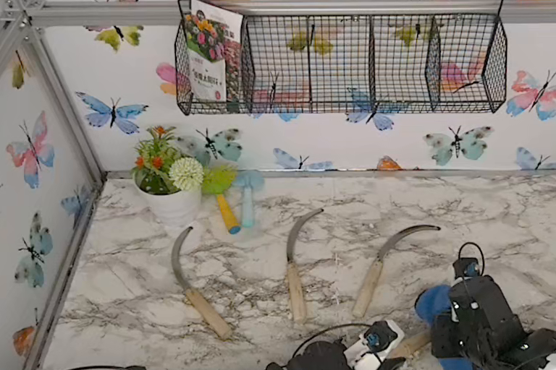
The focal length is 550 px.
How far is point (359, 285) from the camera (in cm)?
104.0
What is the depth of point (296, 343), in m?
0.969
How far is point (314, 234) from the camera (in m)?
1.122
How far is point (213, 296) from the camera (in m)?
1.031
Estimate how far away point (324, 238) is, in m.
1.119
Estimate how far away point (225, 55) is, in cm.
89.7
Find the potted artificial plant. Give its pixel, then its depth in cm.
(168, 179), 102.3 cm
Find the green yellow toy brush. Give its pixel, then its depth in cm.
(218, 182), 119.7 cm
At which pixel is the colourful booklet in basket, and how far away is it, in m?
(212, 34), 0.891 m
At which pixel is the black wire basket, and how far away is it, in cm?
(449, 49), 98.6 cm
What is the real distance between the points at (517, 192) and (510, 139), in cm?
11.9
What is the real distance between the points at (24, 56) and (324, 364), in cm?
79.7
